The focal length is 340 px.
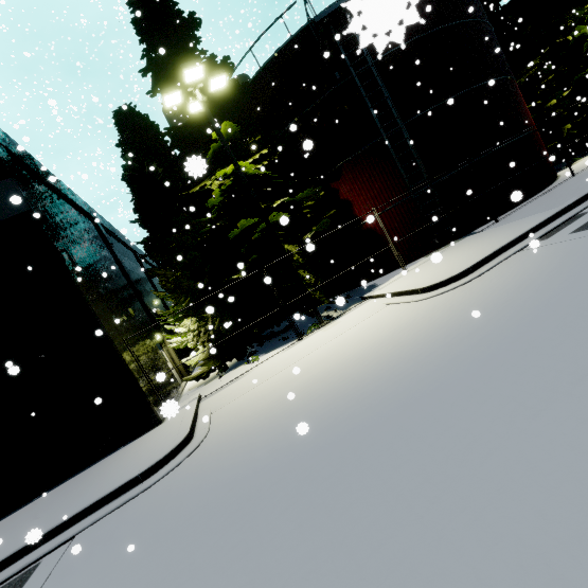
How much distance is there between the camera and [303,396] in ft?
23.2

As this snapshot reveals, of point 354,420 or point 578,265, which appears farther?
point 578,265

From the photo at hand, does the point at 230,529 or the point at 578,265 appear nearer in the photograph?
the point at 230,529

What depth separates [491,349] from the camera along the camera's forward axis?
4826mm

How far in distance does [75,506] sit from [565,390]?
891 cm

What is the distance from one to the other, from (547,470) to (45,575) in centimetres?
750

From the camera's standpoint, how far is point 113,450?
10.5m

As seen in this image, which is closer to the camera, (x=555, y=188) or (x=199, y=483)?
(x=199, y=483)

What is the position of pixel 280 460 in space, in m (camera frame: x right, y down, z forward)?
(-0.20, 2.50, 4.99)

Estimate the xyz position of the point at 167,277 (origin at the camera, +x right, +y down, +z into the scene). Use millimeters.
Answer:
(-5882, -744, 16220)

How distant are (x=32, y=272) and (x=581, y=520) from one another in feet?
41.6

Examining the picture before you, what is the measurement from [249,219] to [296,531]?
37.4 ft

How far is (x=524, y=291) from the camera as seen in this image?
6.20 metres

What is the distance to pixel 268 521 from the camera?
3787 millimetres

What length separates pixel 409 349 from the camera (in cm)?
650

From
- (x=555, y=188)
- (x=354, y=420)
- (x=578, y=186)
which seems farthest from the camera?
(x=555, y=188)

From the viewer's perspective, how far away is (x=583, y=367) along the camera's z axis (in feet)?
11.3

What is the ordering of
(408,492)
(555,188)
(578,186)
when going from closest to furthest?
(408,492), (578,186), (555,188)

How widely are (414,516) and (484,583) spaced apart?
0.79 meters

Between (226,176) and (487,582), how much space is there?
13.9 m

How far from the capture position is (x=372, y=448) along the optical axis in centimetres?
404

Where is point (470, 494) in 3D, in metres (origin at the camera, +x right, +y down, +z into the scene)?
(1.49, 1.69, 2.73)

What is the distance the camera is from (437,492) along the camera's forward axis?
2930mm
